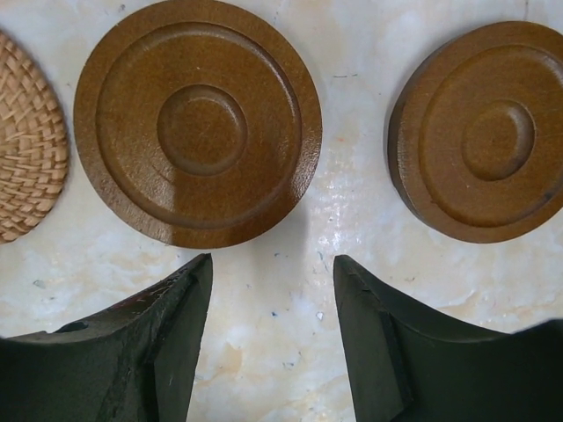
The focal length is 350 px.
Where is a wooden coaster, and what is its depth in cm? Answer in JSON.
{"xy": [198, 129], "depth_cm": 15.8}
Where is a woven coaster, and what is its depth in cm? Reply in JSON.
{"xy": [33, 149], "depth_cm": 15.3}
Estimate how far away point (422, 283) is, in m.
0.197
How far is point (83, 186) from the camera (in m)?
0.164
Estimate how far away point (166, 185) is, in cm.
15.9
